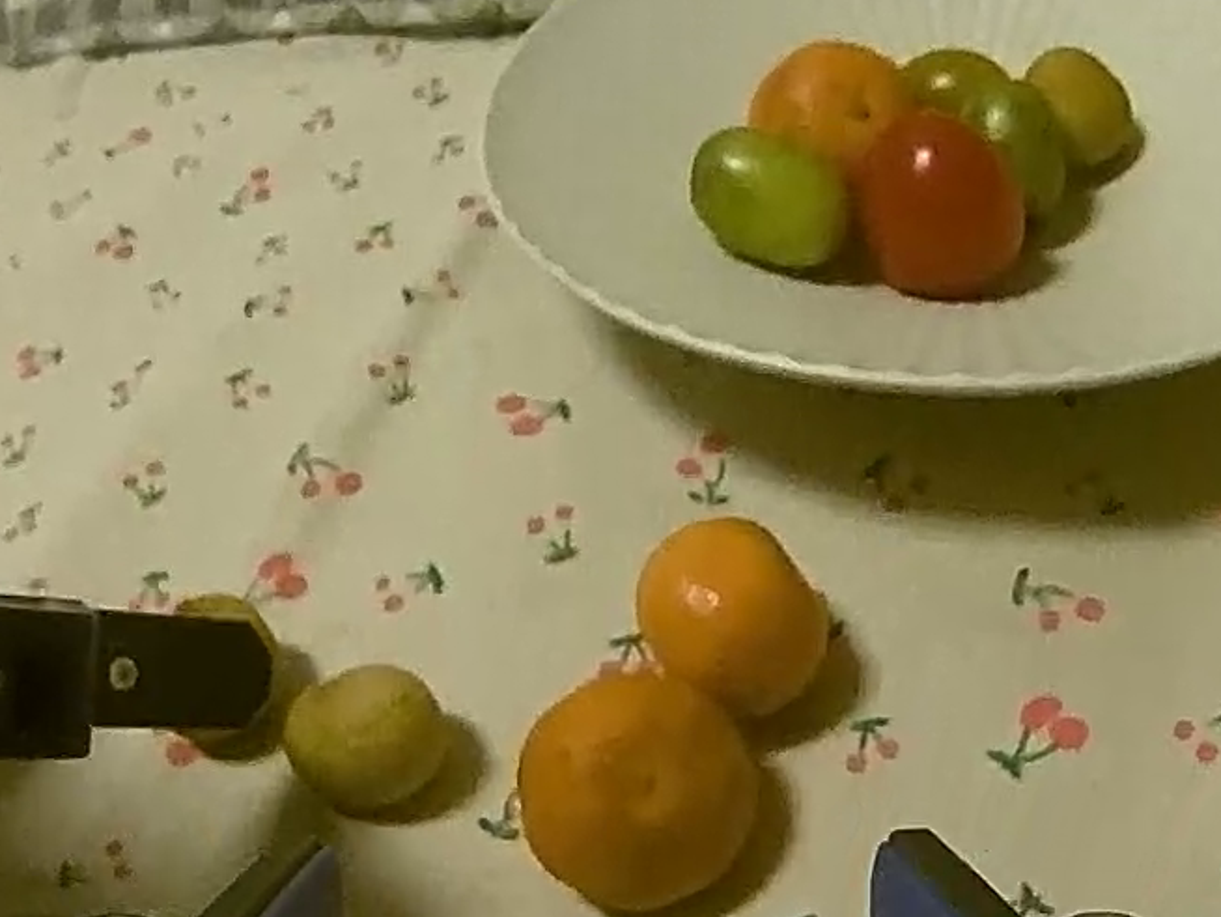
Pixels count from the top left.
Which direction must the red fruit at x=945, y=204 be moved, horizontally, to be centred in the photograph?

left

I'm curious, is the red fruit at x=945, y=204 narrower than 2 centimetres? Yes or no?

no

